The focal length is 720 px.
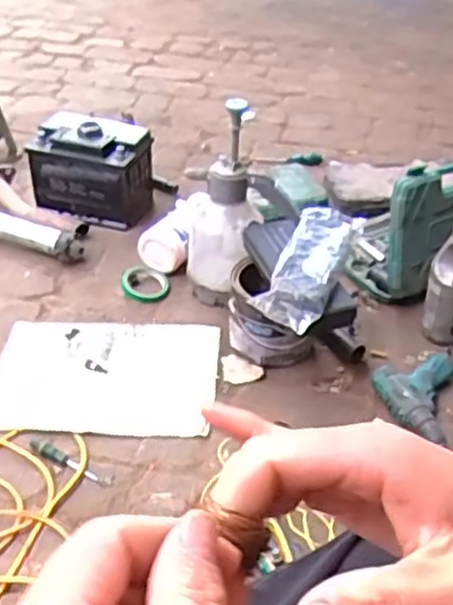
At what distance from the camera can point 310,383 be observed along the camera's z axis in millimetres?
1222

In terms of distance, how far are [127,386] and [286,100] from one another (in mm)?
1096

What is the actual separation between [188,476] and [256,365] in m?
0.243

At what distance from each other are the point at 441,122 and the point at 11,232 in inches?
48.81

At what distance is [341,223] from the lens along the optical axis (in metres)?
1.213

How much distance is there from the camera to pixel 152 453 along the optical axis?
1107mm

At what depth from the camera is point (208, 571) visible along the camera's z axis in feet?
0.634

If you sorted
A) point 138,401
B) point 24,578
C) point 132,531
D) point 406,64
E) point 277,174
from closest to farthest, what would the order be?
1. point 132,531
2. point 24,578
3. point 138,401
4. point 277,174
5. point 406,64

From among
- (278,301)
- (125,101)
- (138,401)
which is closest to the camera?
(278,301)

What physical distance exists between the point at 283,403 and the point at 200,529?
3.328 feet

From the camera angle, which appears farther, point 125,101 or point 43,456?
point 125,101

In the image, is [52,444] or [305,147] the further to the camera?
[305,147]

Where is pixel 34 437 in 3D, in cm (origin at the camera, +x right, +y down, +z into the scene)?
(-29.2, 20.7, 112.5)

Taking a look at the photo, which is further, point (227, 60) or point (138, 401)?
point (227, 60)

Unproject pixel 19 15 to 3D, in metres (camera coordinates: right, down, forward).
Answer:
(-0.625, -0.878, 2.273)

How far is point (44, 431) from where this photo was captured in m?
1.142

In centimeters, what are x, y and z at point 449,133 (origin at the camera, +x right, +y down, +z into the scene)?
(62.6, -47.5, 196.9)

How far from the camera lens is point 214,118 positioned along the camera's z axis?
1.847m

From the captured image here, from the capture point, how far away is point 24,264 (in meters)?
1.426

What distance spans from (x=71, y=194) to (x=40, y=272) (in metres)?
0.191

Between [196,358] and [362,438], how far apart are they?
1.006 metres

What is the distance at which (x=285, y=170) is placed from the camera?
5.322 feet

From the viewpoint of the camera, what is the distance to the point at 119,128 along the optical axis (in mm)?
1471
